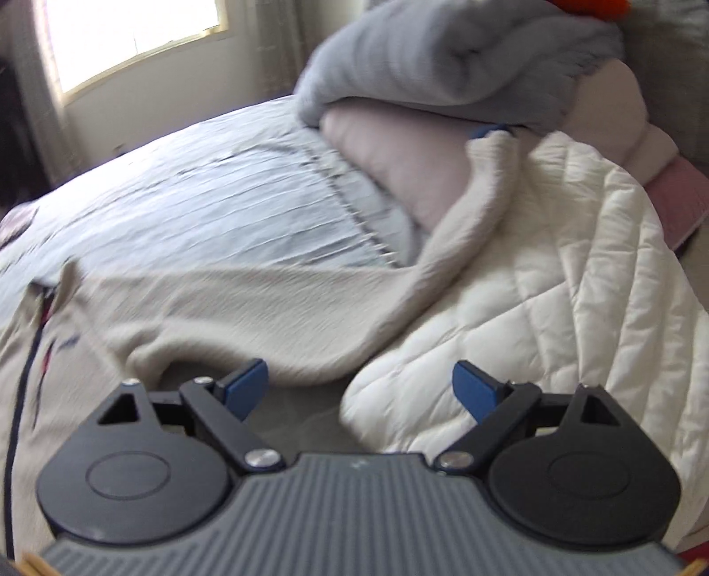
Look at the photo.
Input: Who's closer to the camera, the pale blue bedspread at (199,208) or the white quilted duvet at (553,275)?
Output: It's the white quilted duvet.
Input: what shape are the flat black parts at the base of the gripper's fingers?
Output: rounded, like discs
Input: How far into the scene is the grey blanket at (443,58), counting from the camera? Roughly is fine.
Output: Around 257 mm.
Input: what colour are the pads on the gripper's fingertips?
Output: the fingertip pads are blue.
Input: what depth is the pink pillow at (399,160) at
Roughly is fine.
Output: The depth is 418 mm.
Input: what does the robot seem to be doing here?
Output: handling or folding a jacket on a bed
